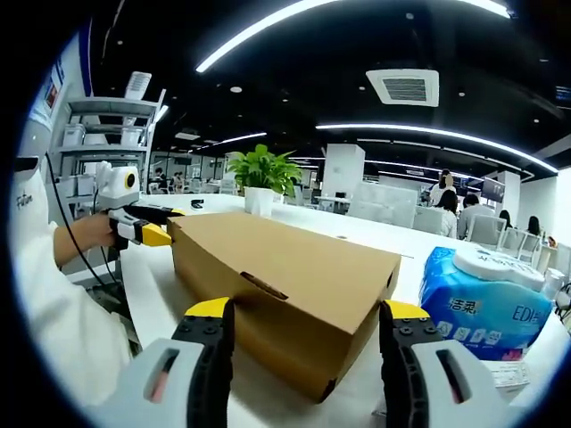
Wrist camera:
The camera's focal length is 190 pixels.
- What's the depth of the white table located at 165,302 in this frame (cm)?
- 17.3 cm
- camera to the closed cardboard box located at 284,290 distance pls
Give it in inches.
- 4.1 in
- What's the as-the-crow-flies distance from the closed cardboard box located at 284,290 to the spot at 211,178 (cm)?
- 599.6 cm
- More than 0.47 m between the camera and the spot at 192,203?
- yes
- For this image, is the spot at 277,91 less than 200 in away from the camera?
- yes
